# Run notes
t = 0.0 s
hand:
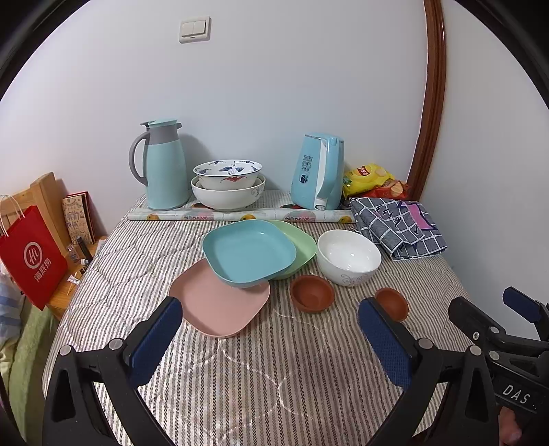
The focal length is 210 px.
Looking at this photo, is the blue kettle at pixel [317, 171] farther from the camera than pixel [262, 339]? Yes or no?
yes
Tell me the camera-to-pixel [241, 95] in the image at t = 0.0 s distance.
Estimated at 49.6 cm.
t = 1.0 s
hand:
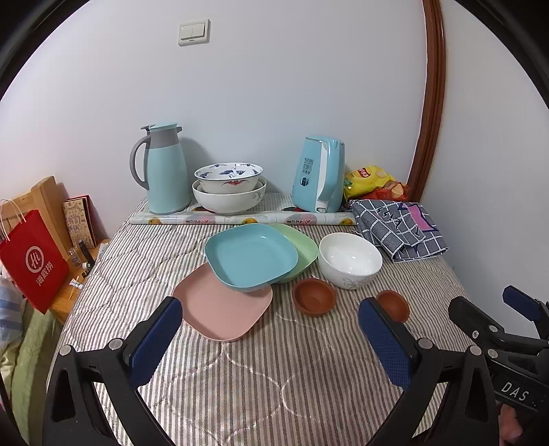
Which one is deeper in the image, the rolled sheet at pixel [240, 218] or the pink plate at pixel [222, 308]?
It would be the rolled sheet.
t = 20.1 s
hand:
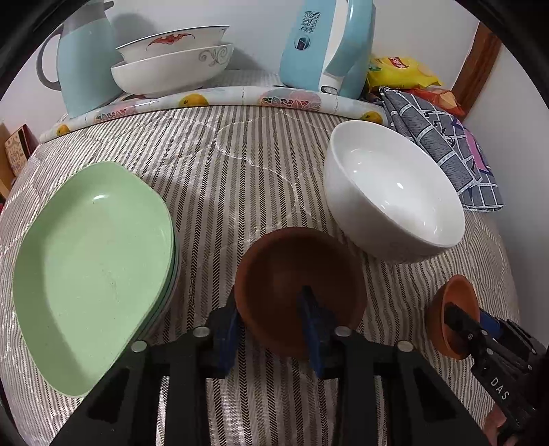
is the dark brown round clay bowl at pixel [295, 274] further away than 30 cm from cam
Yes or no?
no
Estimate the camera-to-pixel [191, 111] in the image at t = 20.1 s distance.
21.8 cm or so.
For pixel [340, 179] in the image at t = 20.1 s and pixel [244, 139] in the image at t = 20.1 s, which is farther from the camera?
Pixel [244, 139] in the image at t = 20.1 s is the farther one.
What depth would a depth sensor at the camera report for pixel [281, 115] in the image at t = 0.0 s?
The camera is 54.0 cm from pixel [281, 115] in the image at t = 0.0 s.
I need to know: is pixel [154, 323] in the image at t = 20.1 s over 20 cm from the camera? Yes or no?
no
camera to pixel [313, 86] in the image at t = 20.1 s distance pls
Roughly 24.5 cm.
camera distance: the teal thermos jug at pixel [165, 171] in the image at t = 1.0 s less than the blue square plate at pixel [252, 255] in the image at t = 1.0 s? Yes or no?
no
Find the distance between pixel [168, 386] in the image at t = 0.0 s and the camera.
Looks like 20.0 cm.
